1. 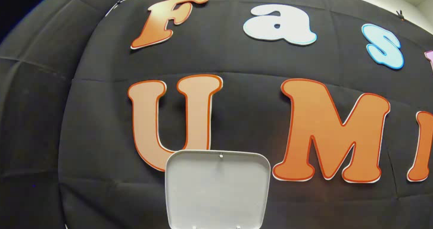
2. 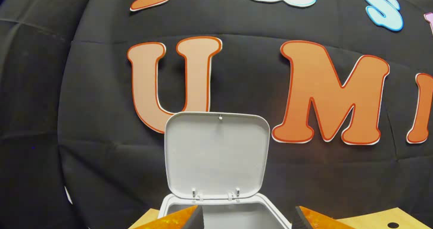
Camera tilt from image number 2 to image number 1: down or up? up
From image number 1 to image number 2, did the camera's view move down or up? down
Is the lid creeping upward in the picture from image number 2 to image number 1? no
